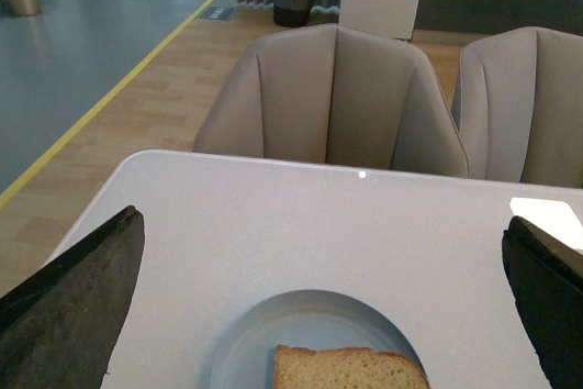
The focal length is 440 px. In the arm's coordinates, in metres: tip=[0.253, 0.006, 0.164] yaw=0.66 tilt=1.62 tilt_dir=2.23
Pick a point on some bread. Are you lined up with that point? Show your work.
Bread: pixel (349, 371)
Where the gripper would land, going straight down: below the image
Offset right in the image: about 0.064 m
Offset up in the image: about 0.173 m
Image right, in the arm's axes = (cos(yaw), sin(yaw)) = (cos(0.66), sin(0.66)) = (0.790, 0.613)
Image up, in the arm's axes = (-sin(yaw), cos(yaw)) = (-0.613, 0.790)
Move = offset right * image right + offset up * image up = 0.064 * (0.790, 0.613) + 0.173 * (-0.613, 0.790) = (-0.055, 0.176) m
Goal = tip + move = (0.253, 0.006) + (-0.055, 0.176) = (0.198, 0.182) m
Distance to move = sqrt((-0.055)^2 + 0.176^2) = 0.184 m
Lined up (within 0.02 m)? 0.184 >= 0.02, so no
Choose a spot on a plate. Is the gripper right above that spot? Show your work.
Plate: pixel (260, 342)
Where the gripper would land, going straight down: below the image
Offset right in the image: about -0.019 m
Offset up in the image: about 0.221 m
Image right, in the arm's axes = (cos(yaw), sin(yaw)) = (cos(0.66), sin(0.66)) = (0.790, 0.613)
Image up, in the arm's axes = (-sin(yaw), cos(yaw)) = (-0.613, 0.790)
Move = offset right * image right + offset up * image up = -0.019 * (0.790, 0.613) + 0.221 * (-0.613, 0.790) = (-0.150, 0.163) m
Goal = tip + move = (0.253, 0.006) + (-0.150, 0.163) = (0.103, 0.169) m
Distance to move = sqrt((-0.150)^2 + 0.163^2) = 0.222 m
Lined up (within 0.02 m)? 0.222 >= 0.02, so no
